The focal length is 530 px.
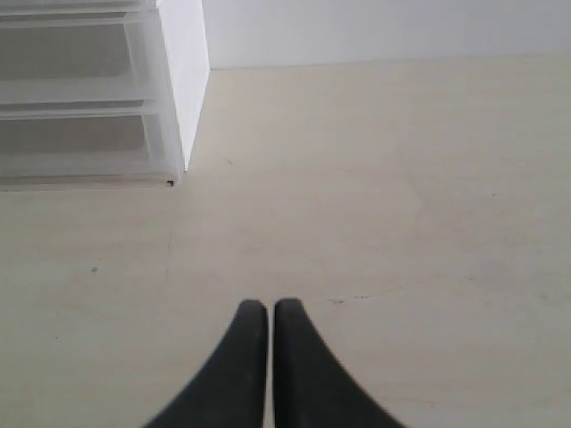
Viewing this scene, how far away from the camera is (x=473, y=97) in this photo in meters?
0.594

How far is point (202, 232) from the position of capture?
1.366 feet

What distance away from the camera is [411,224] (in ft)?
1.374

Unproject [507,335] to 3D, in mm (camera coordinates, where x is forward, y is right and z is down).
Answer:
(332, 136, 74)

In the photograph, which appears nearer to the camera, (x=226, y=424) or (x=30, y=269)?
(x=226, y=424)

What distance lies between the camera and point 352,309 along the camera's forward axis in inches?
13.81

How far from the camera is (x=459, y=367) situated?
315 mm

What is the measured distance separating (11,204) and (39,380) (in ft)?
0.641

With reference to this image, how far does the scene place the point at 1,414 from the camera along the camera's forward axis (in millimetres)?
296

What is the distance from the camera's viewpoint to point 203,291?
1.203 ft

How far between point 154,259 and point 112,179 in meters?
0.124

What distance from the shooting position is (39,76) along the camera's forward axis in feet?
1.357

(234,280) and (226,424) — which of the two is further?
(234,280)

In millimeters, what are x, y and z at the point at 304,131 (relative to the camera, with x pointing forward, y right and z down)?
(544, 19, -86)

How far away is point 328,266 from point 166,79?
0.198 metres

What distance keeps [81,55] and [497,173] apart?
36.2 centimetres

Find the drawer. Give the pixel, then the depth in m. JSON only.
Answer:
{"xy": [49, 148], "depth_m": 0.463}

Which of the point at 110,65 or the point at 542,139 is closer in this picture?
the point at 110,65
